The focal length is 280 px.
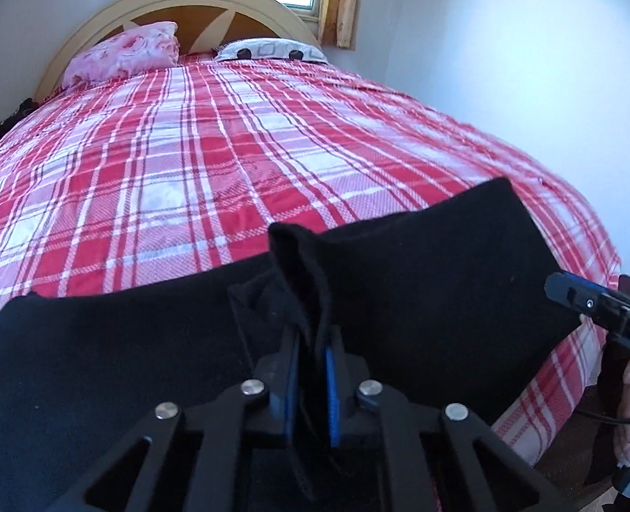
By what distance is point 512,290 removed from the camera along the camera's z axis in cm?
14.4

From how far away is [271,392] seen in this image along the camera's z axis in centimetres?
7.3

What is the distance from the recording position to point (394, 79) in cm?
180.9

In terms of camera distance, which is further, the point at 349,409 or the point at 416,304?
the point at 416,304

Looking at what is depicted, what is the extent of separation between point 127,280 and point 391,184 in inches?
8.82

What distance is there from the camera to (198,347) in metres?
0.115

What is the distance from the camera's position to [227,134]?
32.8 centimetres

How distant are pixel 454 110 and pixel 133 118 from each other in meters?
1.780

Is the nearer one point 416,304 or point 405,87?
point 416,304

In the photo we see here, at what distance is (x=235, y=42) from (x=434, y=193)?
142.2 centimetres

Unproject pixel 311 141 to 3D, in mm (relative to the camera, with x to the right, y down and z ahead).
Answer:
(-4, -144, 334)

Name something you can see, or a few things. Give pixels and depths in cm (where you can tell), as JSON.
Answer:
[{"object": "white patterned pillow", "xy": [269, 49], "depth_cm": 109.3}, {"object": "wooden headboard", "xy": [210, 0]}, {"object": "pink pillow", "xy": [127, 54]}]

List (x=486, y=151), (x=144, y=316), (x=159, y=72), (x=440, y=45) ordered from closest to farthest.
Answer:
(x=144, y=316)
(x=486, y=151)
(x=159, y=72)
(x=440, y=45)

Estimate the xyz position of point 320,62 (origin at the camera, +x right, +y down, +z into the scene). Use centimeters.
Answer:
(3.3, -99.5, 118.9)

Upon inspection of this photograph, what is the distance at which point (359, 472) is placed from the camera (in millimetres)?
88

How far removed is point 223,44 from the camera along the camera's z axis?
1.207 meters

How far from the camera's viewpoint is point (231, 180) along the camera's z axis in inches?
9.75

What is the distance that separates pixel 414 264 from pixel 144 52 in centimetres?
124.7
